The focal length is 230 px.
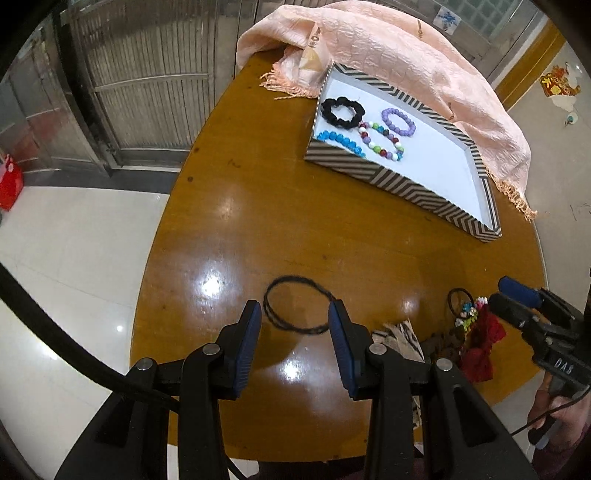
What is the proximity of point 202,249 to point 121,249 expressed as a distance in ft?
3.382

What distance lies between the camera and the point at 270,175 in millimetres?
226

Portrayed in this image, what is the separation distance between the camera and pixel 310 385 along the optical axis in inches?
6.54

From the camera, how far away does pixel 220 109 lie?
24.8 centimetres

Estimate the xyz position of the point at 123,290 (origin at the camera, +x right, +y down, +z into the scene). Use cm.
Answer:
(-80.0, 19.9, 81.2)

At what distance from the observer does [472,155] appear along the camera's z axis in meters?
0.330

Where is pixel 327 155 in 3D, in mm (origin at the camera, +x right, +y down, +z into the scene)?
(32, -96, 221)

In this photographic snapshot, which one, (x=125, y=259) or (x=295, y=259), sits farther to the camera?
(x=125, y=259)

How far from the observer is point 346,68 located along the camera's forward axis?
0.289 meters

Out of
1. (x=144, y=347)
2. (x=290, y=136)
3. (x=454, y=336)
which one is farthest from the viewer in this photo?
(x=290, y=136)

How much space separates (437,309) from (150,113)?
116.4 cm

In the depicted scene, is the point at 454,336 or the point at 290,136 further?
the point at 290,136

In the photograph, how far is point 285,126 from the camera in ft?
0.844

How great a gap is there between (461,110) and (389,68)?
0.204 meters

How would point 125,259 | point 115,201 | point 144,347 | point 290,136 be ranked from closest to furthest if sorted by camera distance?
point 144,347 < point 290,136 < point 125,259 < point 115,201

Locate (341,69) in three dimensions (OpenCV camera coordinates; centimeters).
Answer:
(7.7, -30.1, 29.3)

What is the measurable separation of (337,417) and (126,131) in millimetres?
1321

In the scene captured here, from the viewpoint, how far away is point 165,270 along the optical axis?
0.566 feet

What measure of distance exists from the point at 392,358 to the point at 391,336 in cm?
13.2

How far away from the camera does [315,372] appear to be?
17.1 cm

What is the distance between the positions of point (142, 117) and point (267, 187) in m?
1.008

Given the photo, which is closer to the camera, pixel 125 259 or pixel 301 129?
pixel 301 129

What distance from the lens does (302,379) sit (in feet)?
0.547
